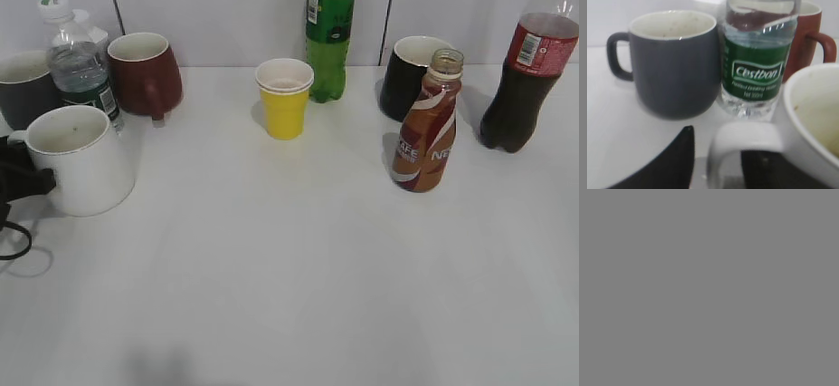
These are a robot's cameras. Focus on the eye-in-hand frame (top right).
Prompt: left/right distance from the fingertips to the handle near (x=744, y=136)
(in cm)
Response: 1.5 cm right.

